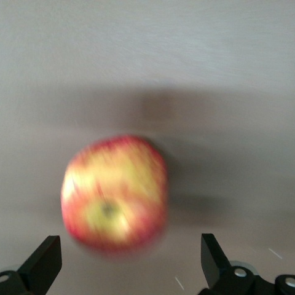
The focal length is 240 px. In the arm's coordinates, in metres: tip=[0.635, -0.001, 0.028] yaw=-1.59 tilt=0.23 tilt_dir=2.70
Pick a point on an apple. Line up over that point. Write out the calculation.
Apple: pixel (114, 192)
Spot straight below the gripper: (132, 240)
Offset right in the image ≈ -0.005 m
Offset up in the image ≈ 0.048 m
Image right, in the arm's axes = (cos(yaw), sin(yaw)) = (cos(-1.59), sin(-1.59)) = (-0.019, -1.000)
Image up, in the arm's axes = (-sin(yaw), cos(yaw)) = (1.000, -0.019)
Move = offset right × image right + offset up × image up = -0.005 × (-0.019, -1.000) + 0.048 × (1.000, -0.019) = (0.048, 0.004) m
Goal = tip + move = (0.635, -0.001) + (0.048, 0.004) = (0.683, 0.003) m
Length of the move = √(0.048² + 0.004²) = 0.048 m
Lined up to begin with (within 0.02 m)? 0.048 ≥ 0.02, so no
